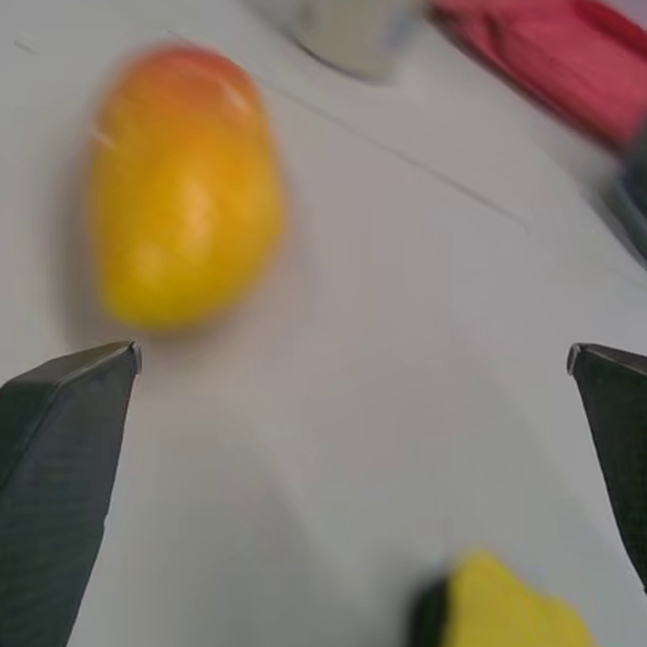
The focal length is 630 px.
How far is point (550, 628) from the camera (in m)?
0.136
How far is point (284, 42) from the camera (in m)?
0.348
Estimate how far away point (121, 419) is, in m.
0.095
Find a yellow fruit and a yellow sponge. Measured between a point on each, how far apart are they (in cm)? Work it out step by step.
Yellow fruit: at (187, 190), depth: about 16.5 cm
Yellow sponge: at (513, 638), depth: about 13.3 cm
Gap across the image: about 12.6 cm
Depth gap = 16.5 - 13.3 = 3.2 cm
Straight-line distance = sqrt(gap across the image^2 + depth gap^2) = sqrt(12.6^2 + 3.2^2) = 13.0 cm
